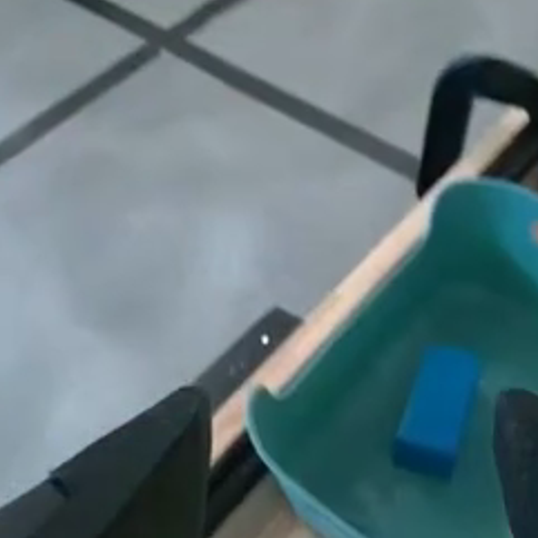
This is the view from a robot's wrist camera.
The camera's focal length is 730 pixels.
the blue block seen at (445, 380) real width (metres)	0.03
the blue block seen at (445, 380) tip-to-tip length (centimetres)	7
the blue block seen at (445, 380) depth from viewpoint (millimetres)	366
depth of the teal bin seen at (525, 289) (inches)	16
